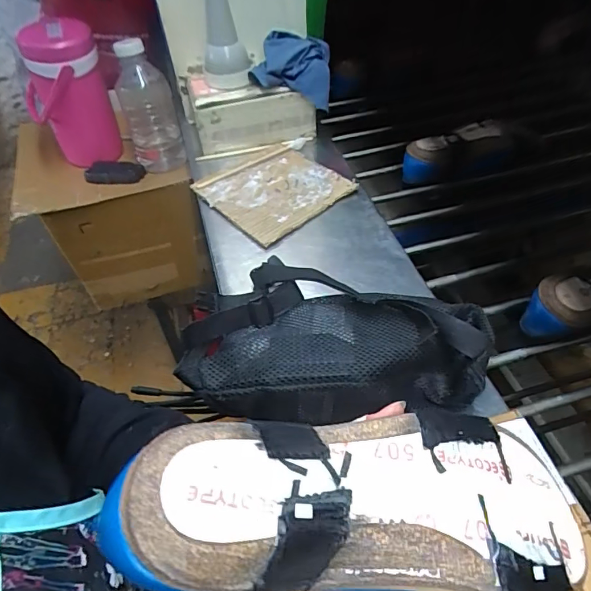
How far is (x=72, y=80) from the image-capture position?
0.768 metres

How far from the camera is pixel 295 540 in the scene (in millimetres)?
177

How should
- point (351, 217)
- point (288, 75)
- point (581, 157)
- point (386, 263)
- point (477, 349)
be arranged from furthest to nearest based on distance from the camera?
point (581, 157) > point (288, 75) > point (351, 217) > point (386, 263) > point (477, 349)

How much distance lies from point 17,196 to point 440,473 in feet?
2.844

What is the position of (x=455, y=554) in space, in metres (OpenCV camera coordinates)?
(0.068, 0.111, 0.191)

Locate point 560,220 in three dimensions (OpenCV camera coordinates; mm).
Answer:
(397, -113, 666)

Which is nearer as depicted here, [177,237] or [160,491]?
[160,491]

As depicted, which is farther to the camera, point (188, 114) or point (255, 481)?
point (188, 114)

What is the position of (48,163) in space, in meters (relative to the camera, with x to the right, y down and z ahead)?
(-0.485, -0.260, 0.873)

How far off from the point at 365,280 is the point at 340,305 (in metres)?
0.111

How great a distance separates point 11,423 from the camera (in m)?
0.211

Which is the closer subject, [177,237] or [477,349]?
[477,349]

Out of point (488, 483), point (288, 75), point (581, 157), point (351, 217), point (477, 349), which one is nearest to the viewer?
point (488, 483)

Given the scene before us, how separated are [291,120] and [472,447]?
0.606 metres

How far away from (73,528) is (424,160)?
662mm

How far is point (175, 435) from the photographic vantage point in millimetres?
184

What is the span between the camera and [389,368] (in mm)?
369

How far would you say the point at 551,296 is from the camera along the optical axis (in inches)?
18.89

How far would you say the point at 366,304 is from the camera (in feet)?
1.354

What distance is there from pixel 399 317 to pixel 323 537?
9.63 inches

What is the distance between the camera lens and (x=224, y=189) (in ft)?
2.157

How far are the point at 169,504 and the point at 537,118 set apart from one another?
88.7cm

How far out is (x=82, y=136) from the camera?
845 millimetres
